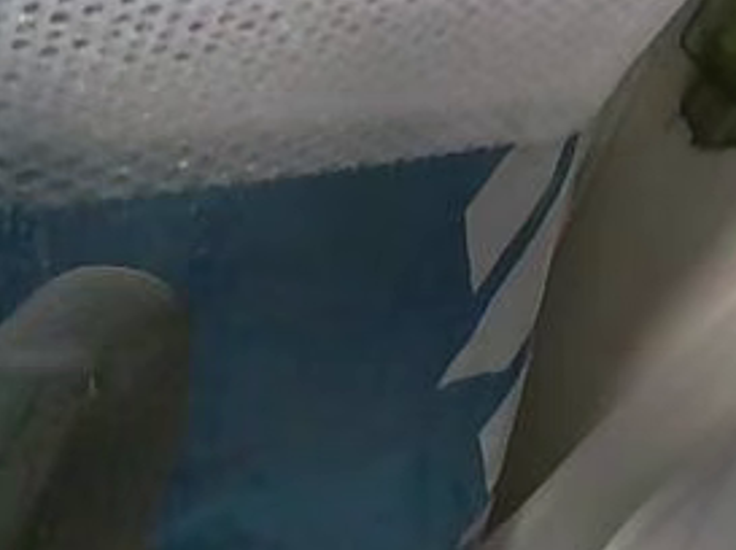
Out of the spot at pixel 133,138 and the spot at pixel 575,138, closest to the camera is the spot at pixel 133,138.
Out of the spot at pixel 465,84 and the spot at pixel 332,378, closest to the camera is the spot at pixel 465,84.
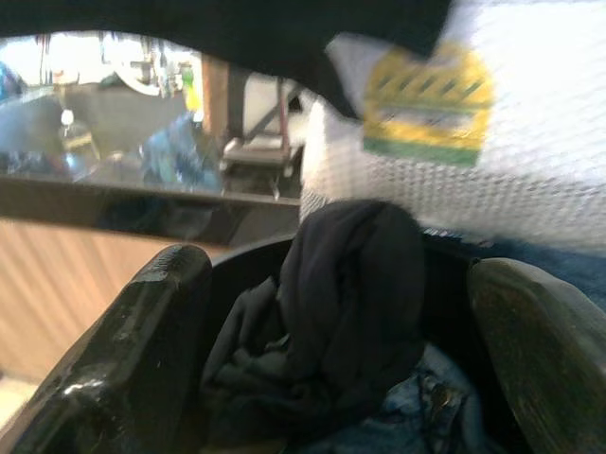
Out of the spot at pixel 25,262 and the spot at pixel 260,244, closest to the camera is the spot at pixel 260,244.
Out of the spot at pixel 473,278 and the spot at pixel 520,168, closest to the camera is the spot at pixel 473,278.
